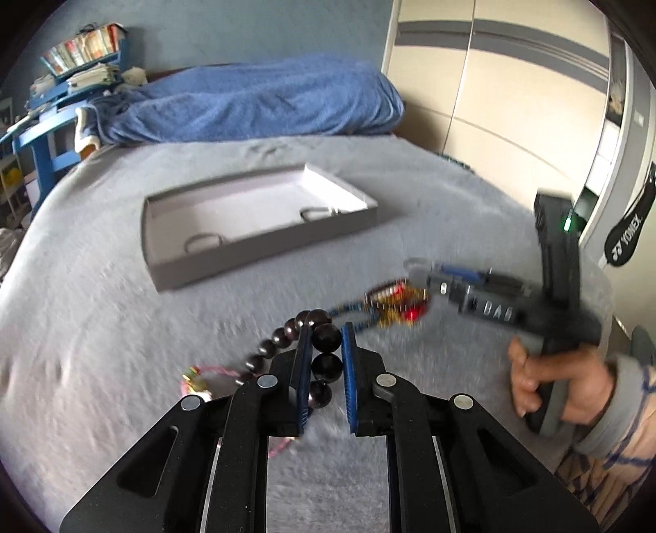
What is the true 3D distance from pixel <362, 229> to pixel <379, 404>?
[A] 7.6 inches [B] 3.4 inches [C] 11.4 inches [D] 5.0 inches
[C]
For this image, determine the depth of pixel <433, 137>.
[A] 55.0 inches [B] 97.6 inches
[A]
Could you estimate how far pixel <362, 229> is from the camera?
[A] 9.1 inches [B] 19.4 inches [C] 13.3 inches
[C]
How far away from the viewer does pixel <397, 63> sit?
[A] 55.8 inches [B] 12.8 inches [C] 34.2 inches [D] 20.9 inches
[A]
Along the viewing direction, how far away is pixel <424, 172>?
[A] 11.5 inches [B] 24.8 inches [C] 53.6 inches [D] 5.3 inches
[B]
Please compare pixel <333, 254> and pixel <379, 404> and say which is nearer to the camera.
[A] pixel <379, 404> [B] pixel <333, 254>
[A]
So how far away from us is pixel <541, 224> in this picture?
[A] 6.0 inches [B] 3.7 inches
[A]
